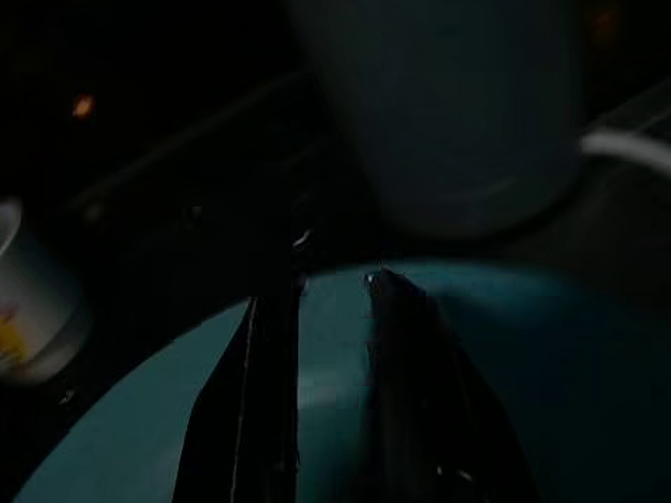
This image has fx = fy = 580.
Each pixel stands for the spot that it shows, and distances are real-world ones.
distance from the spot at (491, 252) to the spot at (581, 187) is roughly six centimetres
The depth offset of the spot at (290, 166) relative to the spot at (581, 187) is six centimetres.
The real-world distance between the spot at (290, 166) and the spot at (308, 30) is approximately sixteen centimetres.
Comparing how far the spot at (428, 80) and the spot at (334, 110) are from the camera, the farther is the spot at (334, 110).
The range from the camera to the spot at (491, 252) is thirty-one centimetres.
